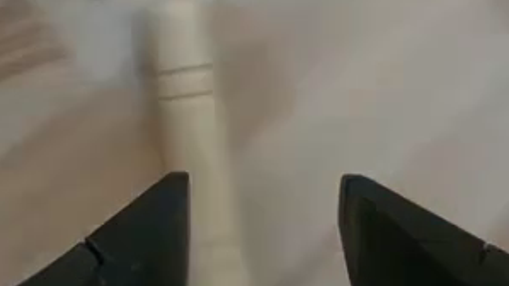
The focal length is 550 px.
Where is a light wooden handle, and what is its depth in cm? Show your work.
Position in the image: (191, 111)
Edge pixels: (168, 167), (229, 157)
Size in pixels = sqrt((229 - 168)^2 + (167 - 157)^2) = 62 px
True size: about 2.2 cm
Depth = focal length * true size / size in pixels = 550 * 2.2 / 62 = 19.5 cm
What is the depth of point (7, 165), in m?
0.17
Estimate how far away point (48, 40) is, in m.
0.17
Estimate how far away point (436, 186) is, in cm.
24.3
